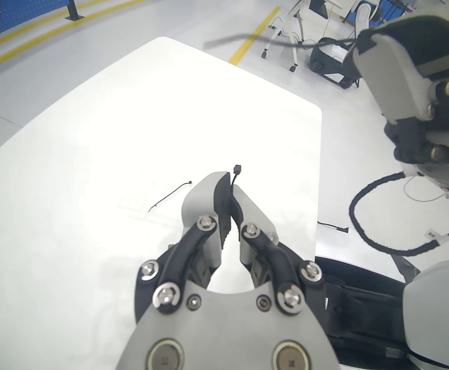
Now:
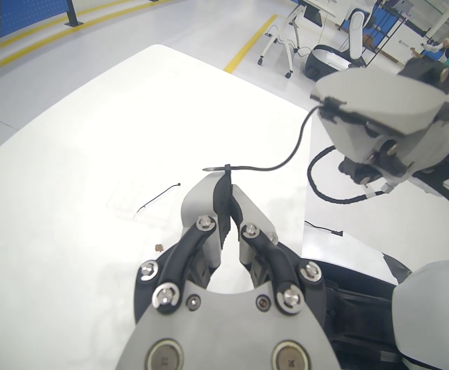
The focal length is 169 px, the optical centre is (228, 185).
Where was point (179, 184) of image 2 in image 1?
[190, 182]
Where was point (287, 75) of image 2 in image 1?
[291, 69]
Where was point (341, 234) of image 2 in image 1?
[346, 230]
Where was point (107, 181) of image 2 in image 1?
[115, 179]
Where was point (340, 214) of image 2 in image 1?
[345, 210]
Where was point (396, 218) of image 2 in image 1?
[401, 214]
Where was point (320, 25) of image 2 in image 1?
[326, 17]
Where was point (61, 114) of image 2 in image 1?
[66, 110]
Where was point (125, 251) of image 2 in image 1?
[136, 251]
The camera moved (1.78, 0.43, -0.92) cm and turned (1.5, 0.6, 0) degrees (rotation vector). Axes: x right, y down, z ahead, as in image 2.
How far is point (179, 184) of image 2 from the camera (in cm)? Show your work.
Same point in image 1: (190, 182)
Lens distortion: small
Corrected for the turn = (190, 182) rotated by (-1.5, -0.6, 0) degrees = (188, 186)
Shift in x = 188 − 179 = 9 px, too small to triangulate
Estimated depth ≈ 32.1 cm
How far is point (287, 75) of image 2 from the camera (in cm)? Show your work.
Same point in image 1: (291, 69)
Lens distortion: small
Corrected for the turn = (291, 69) rotated by (-1.5, -0.6, 0) degrees = (288, 76)
Shift in x = 288 − 287 = 1 px, too small to triangulate
Estimated depth ≈ 201.7 cm
